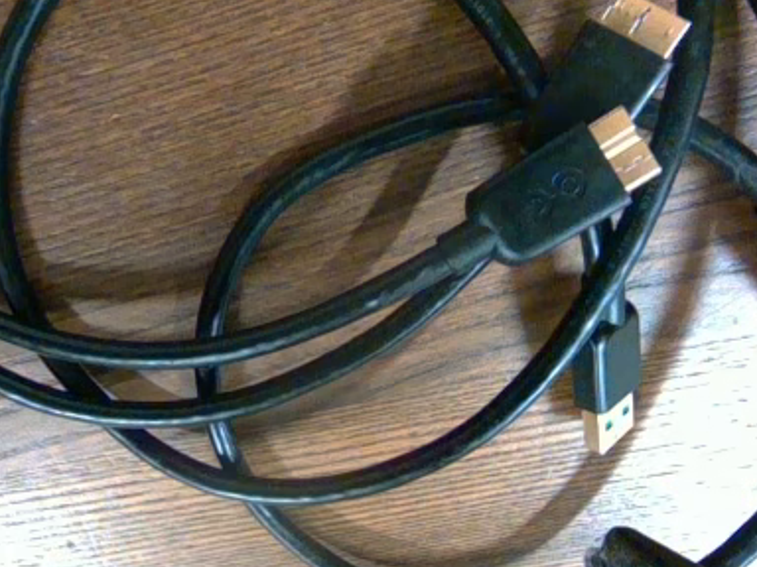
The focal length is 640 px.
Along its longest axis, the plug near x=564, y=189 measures 2.6 centimeters.
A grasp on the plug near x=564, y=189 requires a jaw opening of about 1.4 centimeters.
